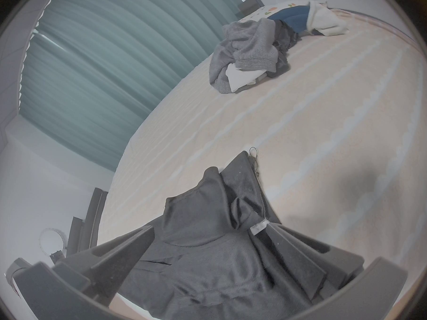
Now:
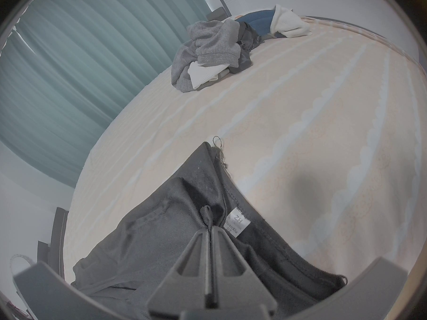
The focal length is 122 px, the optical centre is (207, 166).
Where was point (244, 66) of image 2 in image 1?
[281, 71]
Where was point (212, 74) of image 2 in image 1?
[250, 79]
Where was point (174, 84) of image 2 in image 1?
[212, 83]
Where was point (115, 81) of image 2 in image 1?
[152, 74]
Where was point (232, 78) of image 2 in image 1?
[270, 83]
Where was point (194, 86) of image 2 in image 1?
[233, 90]
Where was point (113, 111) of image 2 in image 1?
[151, 103]
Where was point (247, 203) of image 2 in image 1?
[271, 209]
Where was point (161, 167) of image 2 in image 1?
[202, 166]
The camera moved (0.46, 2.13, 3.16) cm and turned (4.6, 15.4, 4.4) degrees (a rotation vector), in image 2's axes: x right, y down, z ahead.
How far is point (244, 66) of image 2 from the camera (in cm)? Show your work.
In image 1: (281, 71)
Lens distortion: too large to triangulate
Estimated depth ≈ 22.1 cm
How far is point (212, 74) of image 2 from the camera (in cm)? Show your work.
In image 1: (250, 79)
Lens distortion: too large to triangulate
Estimated depth ≈ 22.9 cm
